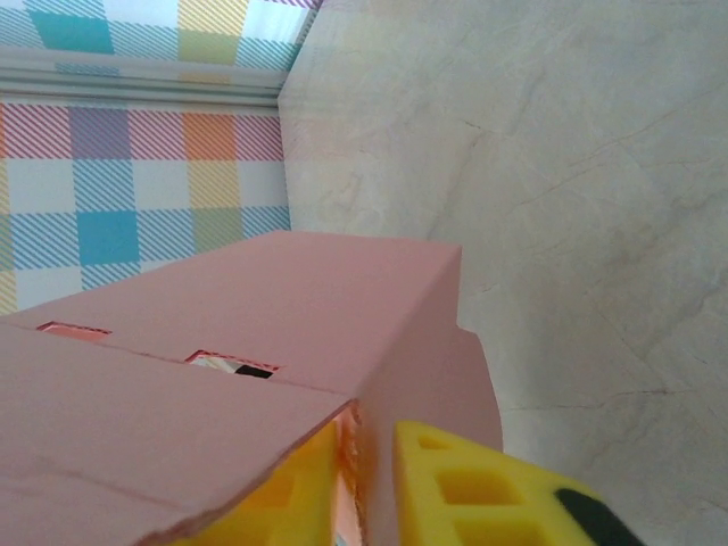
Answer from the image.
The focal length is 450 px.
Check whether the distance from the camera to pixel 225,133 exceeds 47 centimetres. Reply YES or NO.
YES
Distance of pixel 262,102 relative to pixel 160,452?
The distance is about 85.2 centimetres.
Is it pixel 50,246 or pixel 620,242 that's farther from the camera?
Farther: pixel 50,246
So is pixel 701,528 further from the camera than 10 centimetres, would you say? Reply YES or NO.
YES
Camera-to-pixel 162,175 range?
Depth: 76.8 centimetres.
